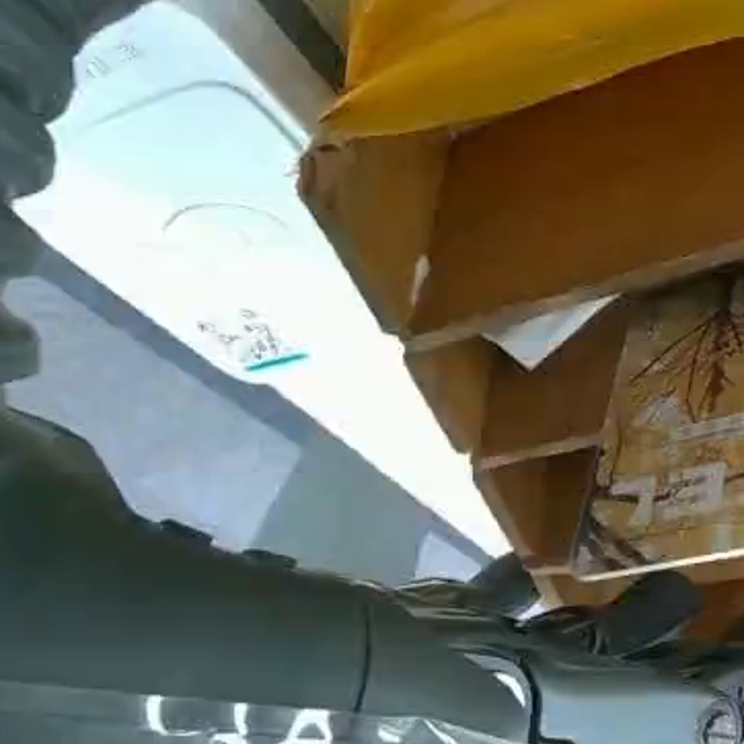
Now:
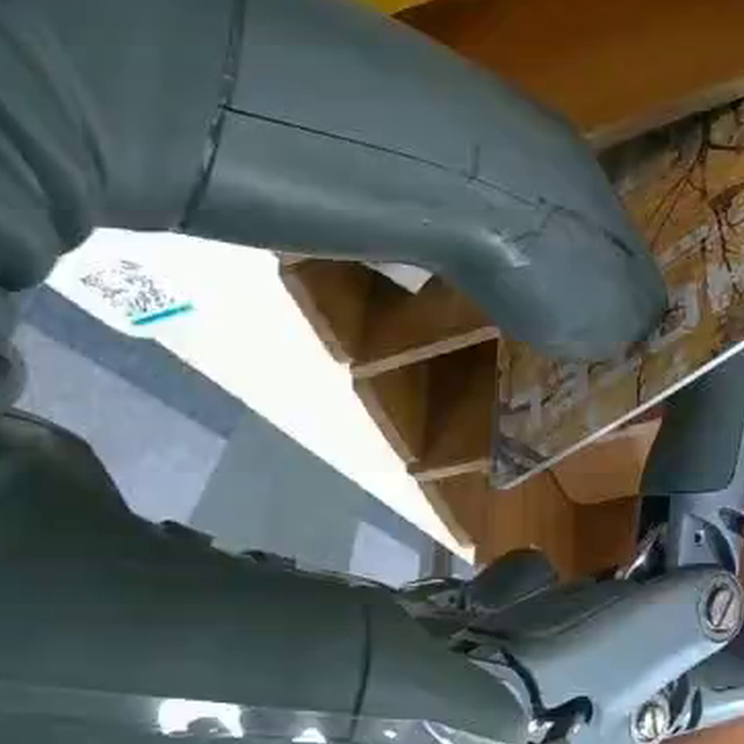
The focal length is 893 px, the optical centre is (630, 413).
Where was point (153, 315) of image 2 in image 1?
[267, 362]
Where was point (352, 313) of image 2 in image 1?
[475, 396]
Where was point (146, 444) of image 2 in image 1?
[222, 448]
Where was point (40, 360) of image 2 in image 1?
[127, 363]
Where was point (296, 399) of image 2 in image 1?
[389, 444]
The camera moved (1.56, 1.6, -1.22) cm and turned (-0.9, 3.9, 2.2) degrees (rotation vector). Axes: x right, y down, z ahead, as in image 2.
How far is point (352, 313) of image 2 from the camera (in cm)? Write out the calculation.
In image 1: (475, 396)
Lens distortion: small
Corrected for the turn = (475, 396) rotated by (0.9, -3.9, -2.2) degrees = (411, 389)
Disparity in y = 389 − 313 = 76 px
Pixels from centre = 389 − 413 = -24 px
Depth = (focal length × move down − pixels from centre × move ahead) / disparity = (893 × 1.6 − (-24) × (-1.22)) / 76 = (1428.8 − 29.28) / 76 = 1399.52 / 76 = 18.4 cm
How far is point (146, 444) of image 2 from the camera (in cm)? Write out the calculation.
In image 1: (222, 448)
Lens distortion: small
Corrected for the turn = (222, 448) rotated by (0.9, -3.9, -2.2) degrees = (148, 452)
Disparity in y = 452 − 444 = 8 px, too small to triangulate
Estimated depth ≈ 192.2 cm
